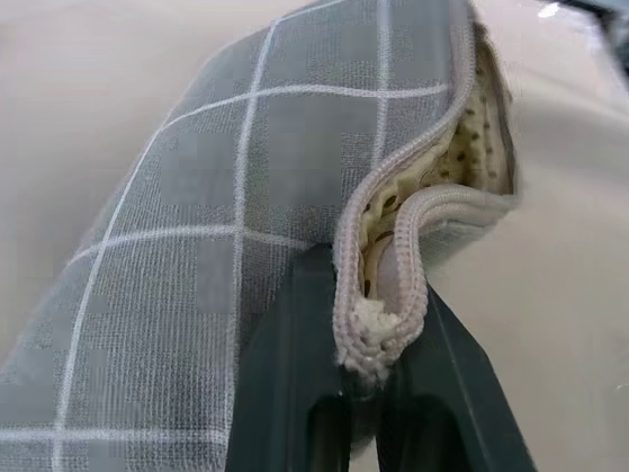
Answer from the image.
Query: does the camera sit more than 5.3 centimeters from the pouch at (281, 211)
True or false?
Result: true
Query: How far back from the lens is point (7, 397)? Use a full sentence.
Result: The z-distance from the camera to point (7, 397) is 8.6 centimeters.
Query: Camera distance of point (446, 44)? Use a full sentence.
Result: Looking through the camera, point (446, 44) is about 11.7 centimeters away.
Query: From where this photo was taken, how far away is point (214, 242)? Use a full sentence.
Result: The image puts point (214, 242) at a depth of 9.3 centimeters.
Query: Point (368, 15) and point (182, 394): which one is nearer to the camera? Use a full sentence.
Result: Comparing point (368, 15) and point (182, 394), the smaller distance from the camera belongs to point (182, 394).
